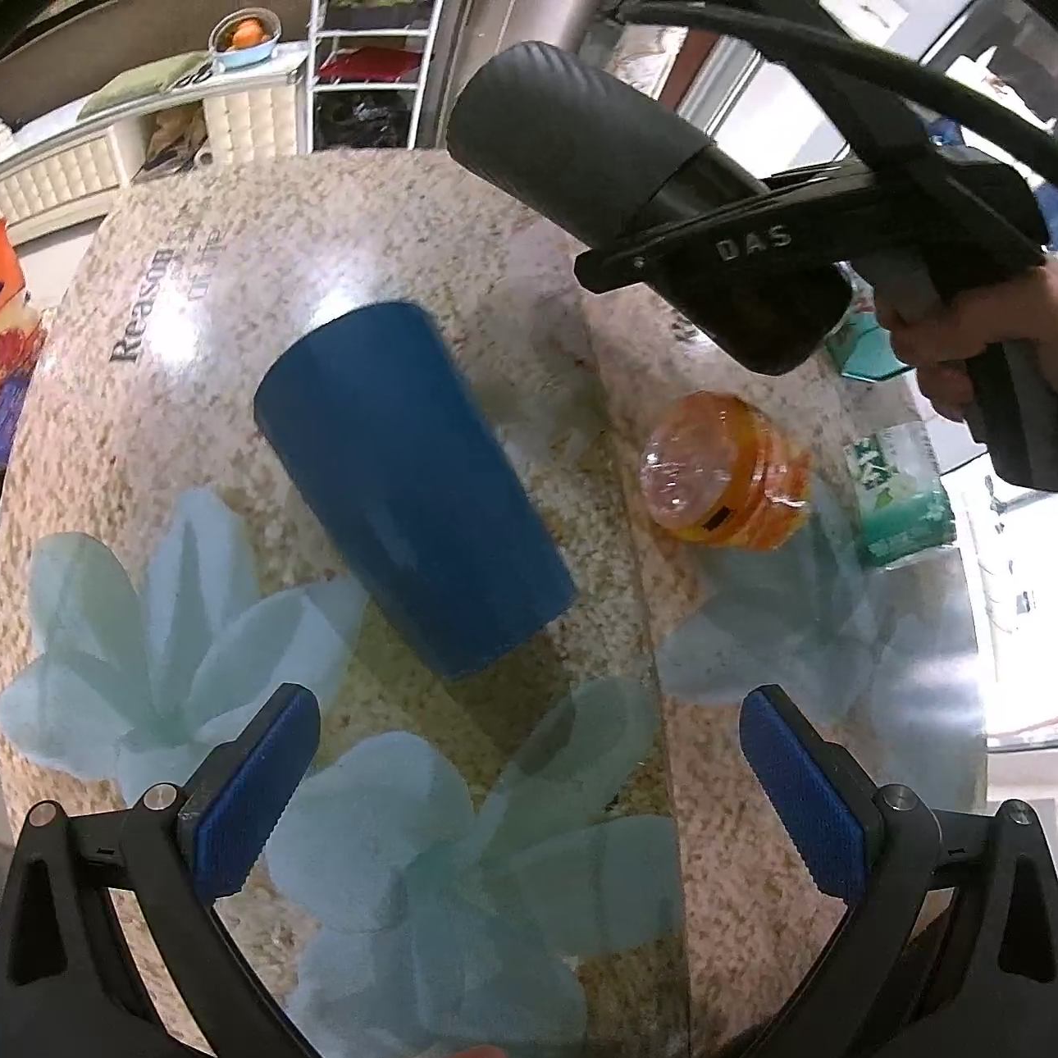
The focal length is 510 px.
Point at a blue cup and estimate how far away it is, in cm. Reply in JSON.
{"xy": [409, 484], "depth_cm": 13.5}
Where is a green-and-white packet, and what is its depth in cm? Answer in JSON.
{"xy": [900, 492], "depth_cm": 22.2}
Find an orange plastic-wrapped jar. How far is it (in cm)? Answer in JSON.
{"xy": [720, 467], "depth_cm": 17.2}
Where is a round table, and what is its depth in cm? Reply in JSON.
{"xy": [235, 271], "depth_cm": 20.3}
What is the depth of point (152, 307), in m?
0.185
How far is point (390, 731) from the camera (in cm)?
17.1
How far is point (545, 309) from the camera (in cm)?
24.2
